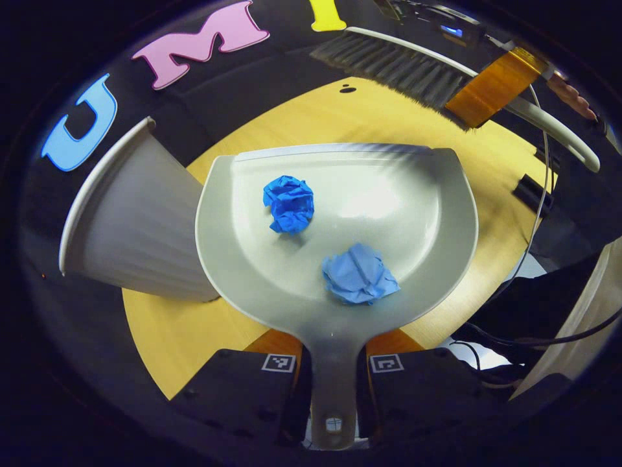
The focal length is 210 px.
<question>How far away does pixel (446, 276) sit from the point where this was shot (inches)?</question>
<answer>4.7 in.</answer>
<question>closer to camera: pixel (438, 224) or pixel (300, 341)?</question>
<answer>Pixel (300, 341).</answer>
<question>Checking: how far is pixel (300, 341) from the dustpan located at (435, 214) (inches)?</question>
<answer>6.0 in.</answer>
